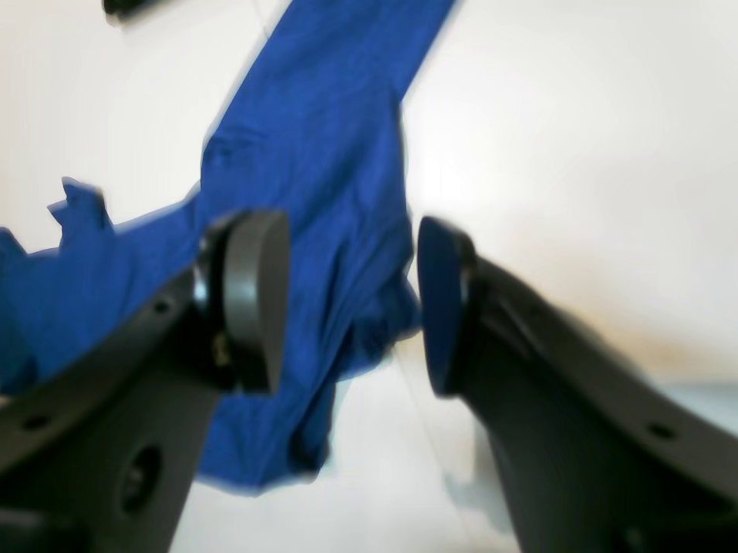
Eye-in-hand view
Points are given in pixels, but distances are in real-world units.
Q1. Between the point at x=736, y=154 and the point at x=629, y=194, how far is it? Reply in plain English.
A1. I'd say 1.6 in.

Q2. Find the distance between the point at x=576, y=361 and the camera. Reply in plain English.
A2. About 2.6 in.

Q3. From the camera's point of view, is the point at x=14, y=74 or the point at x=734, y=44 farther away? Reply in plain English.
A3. The point at x=14, y=74, I'd say.

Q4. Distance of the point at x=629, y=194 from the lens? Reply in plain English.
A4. About 8.0 in from the camera.

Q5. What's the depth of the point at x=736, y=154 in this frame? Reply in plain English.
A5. Roughly 7.3 in.

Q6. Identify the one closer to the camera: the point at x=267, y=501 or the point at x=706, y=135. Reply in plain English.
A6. I'd say the point at x=706, y=135.

